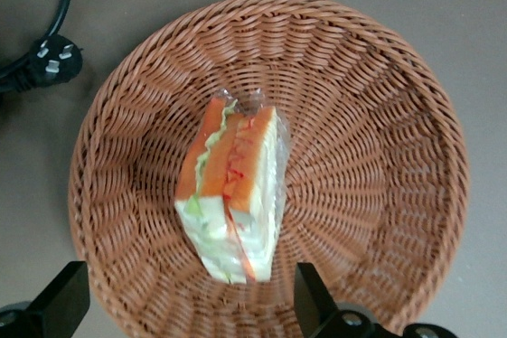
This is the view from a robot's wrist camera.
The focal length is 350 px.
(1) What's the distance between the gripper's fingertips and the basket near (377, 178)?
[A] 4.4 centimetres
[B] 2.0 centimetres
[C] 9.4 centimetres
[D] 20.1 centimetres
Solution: D
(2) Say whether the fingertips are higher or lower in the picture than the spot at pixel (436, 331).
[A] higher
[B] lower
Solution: A
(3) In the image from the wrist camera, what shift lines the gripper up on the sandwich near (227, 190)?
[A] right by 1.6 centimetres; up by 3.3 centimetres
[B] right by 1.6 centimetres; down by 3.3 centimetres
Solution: A
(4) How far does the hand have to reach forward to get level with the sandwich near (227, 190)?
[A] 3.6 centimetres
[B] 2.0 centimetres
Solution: B
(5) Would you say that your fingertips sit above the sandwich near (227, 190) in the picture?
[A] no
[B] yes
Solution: A
